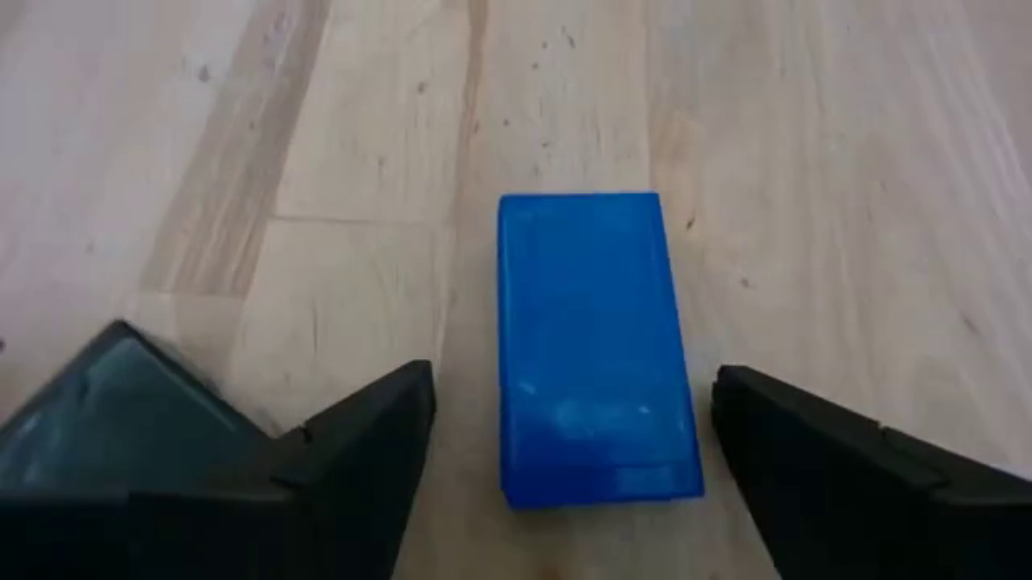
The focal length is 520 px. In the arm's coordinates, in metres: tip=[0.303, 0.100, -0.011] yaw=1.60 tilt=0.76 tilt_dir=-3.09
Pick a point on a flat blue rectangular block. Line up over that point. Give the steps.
Flat blue rectangular block: at (595, 342)
Where the gripper would land: (568, 379)
Error right in the picture: about 0.004 m
Error up in the picture: about 0.004 m
Picture right, in the arm's axes = (cos(yaw), sin(yaw)) = (cos(1.60), sin(1.60)) = (-0.029, 1.000)
Picture up, in the arm's axes = (-sin(yaw), cos(yaw)) = (-1.000, -0.029)
Move = error right * picture right + error up * picture up = 0.004 * (-0.029, 1.000) + 0.004 * (-1.000, -0.029) = (-0.004, 0.004) m
Target = tip + move = (0.303, 0.100) + (-0.004, 0.004) = (0.299, 0.104) m
Length of the move = sqrt((-0.004)^2 + 0.004^2) = 0.006 m
Lined up already (within 0.02 m)? 0.006 < 0.02, so yes
